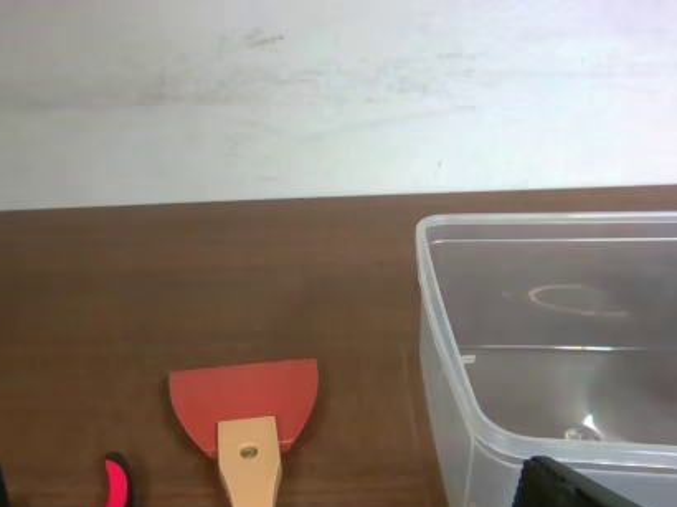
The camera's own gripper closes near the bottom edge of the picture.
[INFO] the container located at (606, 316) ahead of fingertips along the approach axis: 23 centimetres.
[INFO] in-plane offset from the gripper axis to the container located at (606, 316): Right 22 centimetres, down 9 centimetres.
